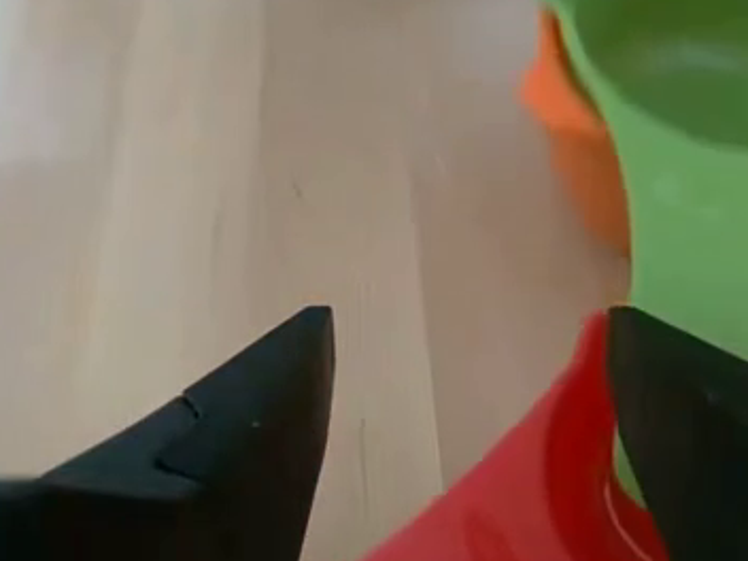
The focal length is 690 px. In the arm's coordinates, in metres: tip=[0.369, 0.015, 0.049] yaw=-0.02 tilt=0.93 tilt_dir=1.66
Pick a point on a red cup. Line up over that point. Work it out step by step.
Red cup: at (511, 530)
Where the gripper would land: (494, 448)
Error right in the image ≈ 0.002 m
Error up in the image ≈ -0.022 m
Image right, in the arm's axes = (cos(yaw), sin(yaw)) = (cos(-0.02), sin(-0.02)) = (1.000, -0.020)
Image up, in the arm's axes = (-sin(yaw), cos(yaw)) = (0.020, 1.000)
Move = error right × image right + error up × image up = 0.002 × (1.000, -0.020) + (-0.022) × (0.020, 1.000) = (0.002, -0.022) m
Target = tip + move = (0.369, 0.015) + (0.002, -0.022) = (0.371, -0.007) m
Length of the move = √(0.002² + (-0.022)²) = 0.022 m
Lined up to begin with (within 0.02 m)? 0.022 ≥ 0.02, so no
